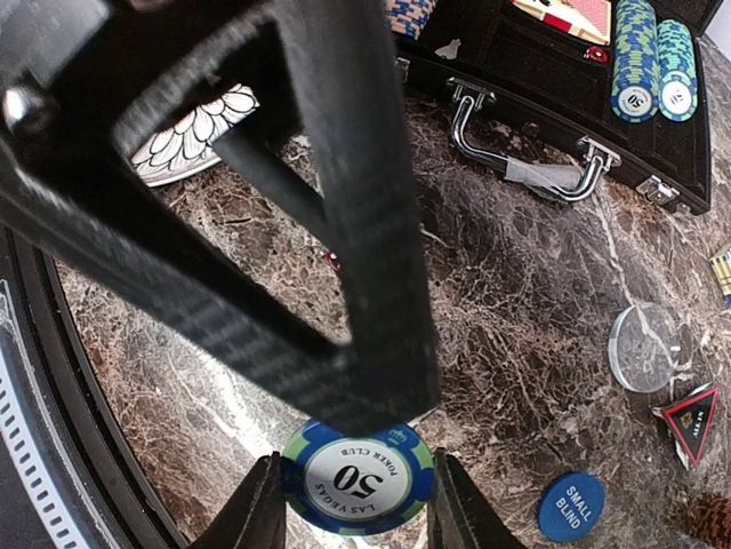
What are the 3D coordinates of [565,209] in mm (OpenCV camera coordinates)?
(141, -44, 234)

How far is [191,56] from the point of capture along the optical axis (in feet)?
0.14

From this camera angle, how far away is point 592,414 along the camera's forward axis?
206 mm

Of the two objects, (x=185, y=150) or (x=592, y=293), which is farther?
(x=185, y=150)

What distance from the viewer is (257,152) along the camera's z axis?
11.2 centimetres

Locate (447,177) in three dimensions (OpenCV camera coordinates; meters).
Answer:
(0.059, -0.062, 0.242)

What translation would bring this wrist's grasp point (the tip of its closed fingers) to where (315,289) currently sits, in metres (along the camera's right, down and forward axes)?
(-0.023, -0.043, 0.136)

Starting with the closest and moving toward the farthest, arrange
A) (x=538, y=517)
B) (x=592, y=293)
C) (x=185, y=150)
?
(x=538, y=517) → (x=592, y=293) → (x=185, y=150)

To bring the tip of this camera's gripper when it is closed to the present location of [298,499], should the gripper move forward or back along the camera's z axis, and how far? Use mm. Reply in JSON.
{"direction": "back", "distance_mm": 17}

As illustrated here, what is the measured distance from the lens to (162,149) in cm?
24.5

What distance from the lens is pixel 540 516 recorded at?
0.628 feet

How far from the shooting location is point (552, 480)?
0.20m

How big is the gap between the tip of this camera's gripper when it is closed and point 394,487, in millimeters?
11

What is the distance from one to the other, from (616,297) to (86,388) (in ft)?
1.21

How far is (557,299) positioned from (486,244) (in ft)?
0.19

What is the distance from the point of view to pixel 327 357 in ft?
0.19

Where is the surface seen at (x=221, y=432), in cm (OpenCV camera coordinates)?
(-8.1, 9.5, 21.4)

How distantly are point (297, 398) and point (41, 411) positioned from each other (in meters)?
0.28

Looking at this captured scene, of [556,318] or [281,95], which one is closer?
[281,95]

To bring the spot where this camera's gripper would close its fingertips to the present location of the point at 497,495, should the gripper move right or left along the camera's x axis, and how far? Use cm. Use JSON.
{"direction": "right", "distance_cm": 8.5}

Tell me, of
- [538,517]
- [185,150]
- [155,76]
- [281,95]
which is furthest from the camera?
[185,150]

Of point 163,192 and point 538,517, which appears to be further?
point 163,192

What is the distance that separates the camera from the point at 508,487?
20.0cm

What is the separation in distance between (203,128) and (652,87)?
32.7 centimetres

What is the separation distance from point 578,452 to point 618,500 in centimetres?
5.5

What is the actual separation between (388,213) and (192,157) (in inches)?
9.05

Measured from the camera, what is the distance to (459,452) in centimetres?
20.7
